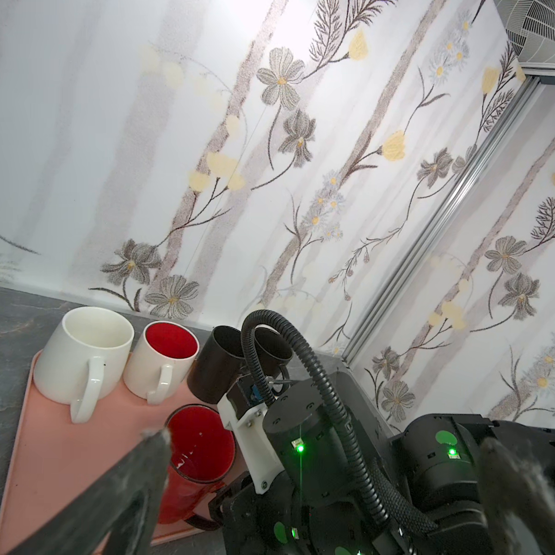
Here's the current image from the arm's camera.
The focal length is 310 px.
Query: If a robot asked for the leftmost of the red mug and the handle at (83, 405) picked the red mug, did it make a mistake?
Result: yes
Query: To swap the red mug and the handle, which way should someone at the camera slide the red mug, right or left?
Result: left
